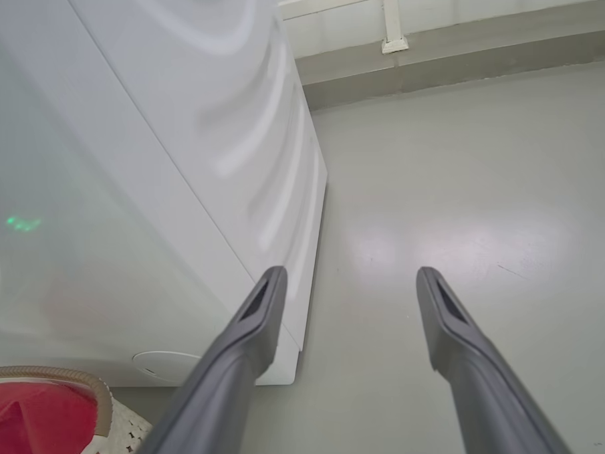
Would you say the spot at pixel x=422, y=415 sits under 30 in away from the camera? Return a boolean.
True
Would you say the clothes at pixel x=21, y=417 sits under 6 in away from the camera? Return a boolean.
False
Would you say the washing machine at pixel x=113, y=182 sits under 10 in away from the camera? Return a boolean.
True
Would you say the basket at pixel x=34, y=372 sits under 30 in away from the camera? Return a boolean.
True
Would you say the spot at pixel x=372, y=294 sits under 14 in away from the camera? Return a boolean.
False
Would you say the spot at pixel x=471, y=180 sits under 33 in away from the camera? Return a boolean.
True
